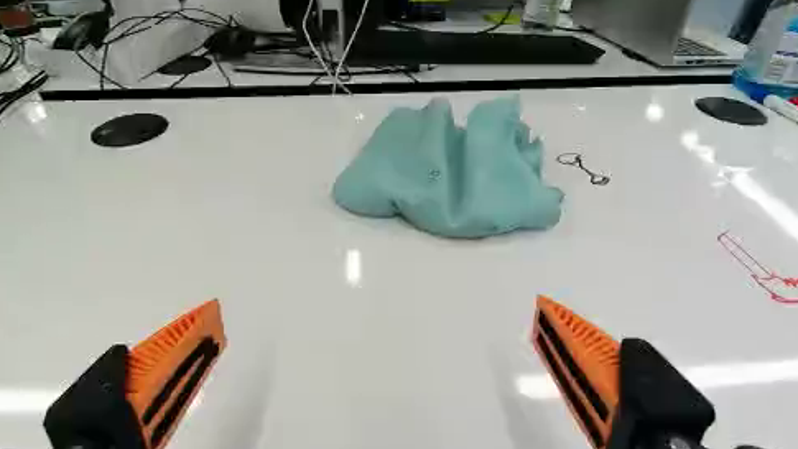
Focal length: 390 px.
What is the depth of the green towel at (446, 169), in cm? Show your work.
Real span ≈ 21.4 cm
Opposite edges: (338, 176), (542, 163)
Span in the image = sqrt((542 - 338)^2 + (176 - 163)^2) = 204 px
Depth = focal length * real span / span in the image = 390 * 21.4 / 204 = 40.9 cm
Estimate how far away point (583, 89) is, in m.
0.613
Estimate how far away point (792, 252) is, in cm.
34.0
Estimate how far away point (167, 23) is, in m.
0.614
